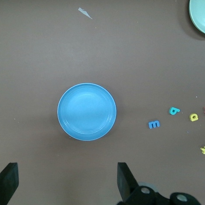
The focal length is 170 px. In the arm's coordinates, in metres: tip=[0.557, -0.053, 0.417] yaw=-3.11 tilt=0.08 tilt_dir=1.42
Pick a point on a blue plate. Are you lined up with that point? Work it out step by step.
Blue plate: pixel (86, 111)
Spot straight below the gripper: (77, 100)
Error right in the image ≈ 0.031 m
Error up in the image ≈ -0.041 m
Image right, in the arm's axes = (cos(yaw), sin(yaw)) = (cos(-3.11), sin(-3.11)) = (-1.000, -0.032)
Image up, in the arm's axes = (-sin(yaw), cos(yaw)) = (0.032, -1.000)
Move = error right · image right + error up · image up = 0.031 · (-1.000, -0.032) + (-0.041) · (0.032, -1.000) = (-0.032, 0.040) m
Target = tip + move = (0.557, -0.053) + (-0.032, 0.040) = (0.525, -0.013) m
Distance to move = √((-0.032)² + 0.040²) = 0.051 m
Lined up (within 0.02 m)? 0.051 ≥ 0.02, so no
